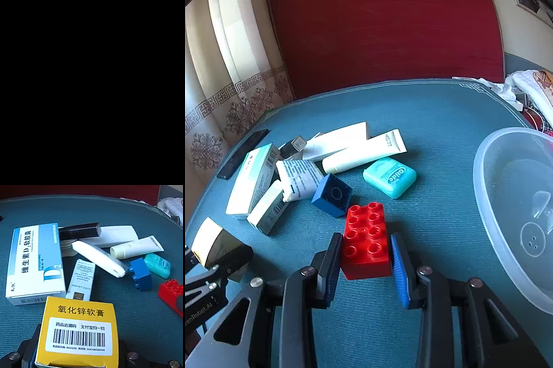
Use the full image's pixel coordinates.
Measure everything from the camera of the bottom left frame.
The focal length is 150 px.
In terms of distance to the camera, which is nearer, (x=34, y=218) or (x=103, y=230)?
(x=103, y=230)

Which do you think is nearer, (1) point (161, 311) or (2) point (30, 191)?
(1) point (161, 311)

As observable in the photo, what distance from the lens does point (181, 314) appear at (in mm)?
167

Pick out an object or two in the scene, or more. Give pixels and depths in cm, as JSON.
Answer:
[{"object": "yellow ointment box", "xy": [78, 334], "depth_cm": 7.8}]

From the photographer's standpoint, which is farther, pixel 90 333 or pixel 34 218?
pixel 34 218

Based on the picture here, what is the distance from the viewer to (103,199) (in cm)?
49.0

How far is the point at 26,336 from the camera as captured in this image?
124 mm

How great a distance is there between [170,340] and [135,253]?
14.0cm

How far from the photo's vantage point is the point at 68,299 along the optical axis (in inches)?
3.69

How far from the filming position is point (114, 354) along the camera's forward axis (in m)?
0.075

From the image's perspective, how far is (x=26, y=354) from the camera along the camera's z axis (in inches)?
2.79

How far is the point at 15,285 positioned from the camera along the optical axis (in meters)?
0.135

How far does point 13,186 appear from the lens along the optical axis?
85.9 cm

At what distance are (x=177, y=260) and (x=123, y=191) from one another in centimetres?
125.4

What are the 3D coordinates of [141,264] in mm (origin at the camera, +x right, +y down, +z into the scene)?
(66, -16, 186)

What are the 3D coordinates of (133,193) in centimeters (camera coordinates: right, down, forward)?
(45.4, -85.4, 129.3)

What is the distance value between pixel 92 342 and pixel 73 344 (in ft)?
0.036

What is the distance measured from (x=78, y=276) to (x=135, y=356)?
0.106m
